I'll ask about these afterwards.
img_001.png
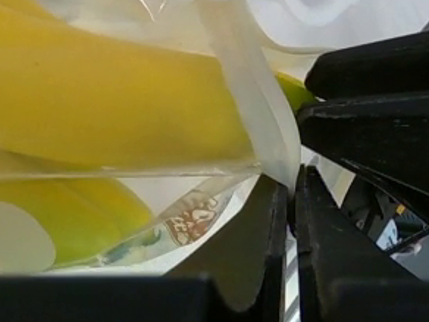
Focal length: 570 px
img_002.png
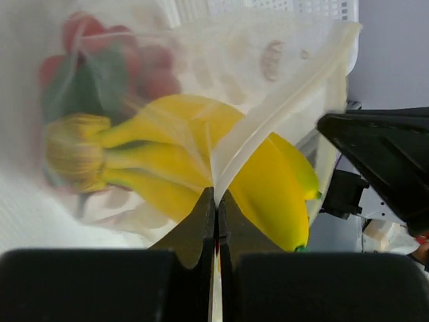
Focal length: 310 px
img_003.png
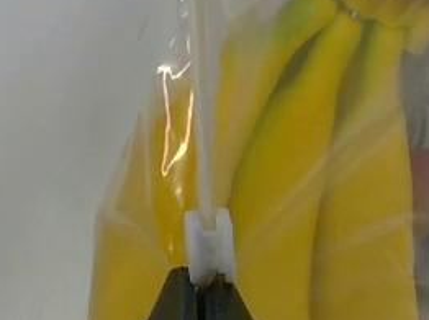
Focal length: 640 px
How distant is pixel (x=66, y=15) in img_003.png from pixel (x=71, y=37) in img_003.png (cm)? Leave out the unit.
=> 1.6
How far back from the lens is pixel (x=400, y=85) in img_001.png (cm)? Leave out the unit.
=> 14.9
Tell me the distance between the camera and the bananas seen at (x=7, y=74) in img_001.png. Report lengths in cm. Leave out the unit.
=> 15.6
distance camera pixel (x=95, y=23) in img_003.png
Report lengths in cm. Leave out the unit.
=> 42.4
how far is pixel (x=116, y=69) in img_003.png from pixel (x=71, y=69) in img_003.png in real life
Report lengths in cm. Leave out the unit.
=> 3.5
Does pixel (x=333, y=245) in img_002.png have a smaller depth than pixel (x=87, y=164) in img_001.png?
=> no
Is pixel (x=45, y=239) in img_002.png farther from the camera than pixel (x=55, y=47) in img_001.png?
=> yes
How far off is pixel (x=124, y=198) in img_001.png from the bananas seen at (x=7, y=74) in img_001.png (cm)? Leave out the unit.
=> 4.4
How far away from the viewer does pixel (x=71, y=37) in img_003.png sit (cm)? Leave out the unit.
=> 43.0
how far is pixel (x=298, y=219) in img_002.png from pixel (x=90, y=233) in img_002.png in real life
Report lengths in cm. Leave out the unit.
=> 28.6
